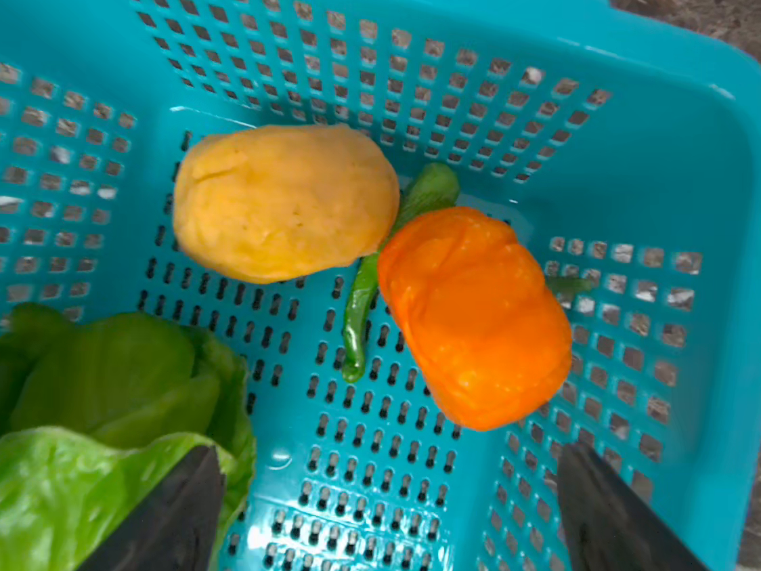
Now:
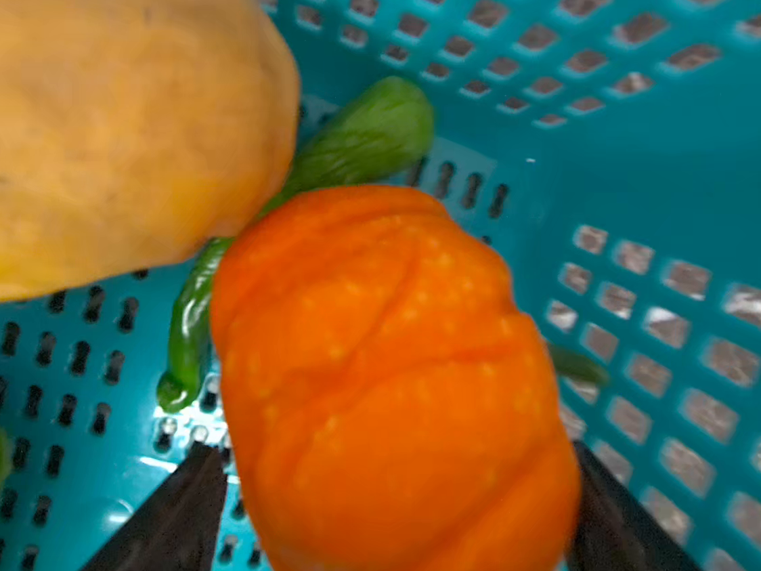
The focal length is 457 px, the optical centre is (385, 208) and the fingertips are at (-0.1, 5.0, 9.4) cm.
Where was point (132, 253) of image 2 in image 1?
[337, 256]
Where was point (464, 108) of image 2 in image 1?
[473, 176]
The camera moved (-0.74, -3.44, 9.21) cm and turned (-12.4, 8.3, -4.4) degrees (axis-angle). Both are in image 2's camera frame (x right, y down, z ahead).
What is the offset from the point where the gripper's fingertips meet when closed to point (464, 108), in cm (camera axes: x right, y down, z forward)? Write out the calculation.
Match in image 1: (473, 176)
Lens distortion: small
With the camera's turn undone = (473, 176) rotated by (12.4, -8.3, 4.4) degrees = (414, 79)
Disparity in x = 414 - 464 = -50 px
Pixels from centre = 414 - 385 = 29 px
Depth = (focal length · move right - pixels from centre · move ahead) / disparity = (457 · (-0.74) - 29 · 9.21) / (-50) = (-338.18 - 267.09) / (-50) = -605.27 / (-50) = 12.1 cm
Right of the camera = (x - centre x) · depth / focal length = (464 - 385) · 12.1 / 457 = 2.1 cm
Down from the camera = (y - centre y) · depth / focal length = (108 - 208) · 12.1 / 457 = -2.6 cm
Offset = (right, down, depth) - fingertips = (2.1, -2.6, 12.1) - (-0.1, 5.0, 9.4) = (2.2, -7.6, 2.7) cm
Between the fingers? no
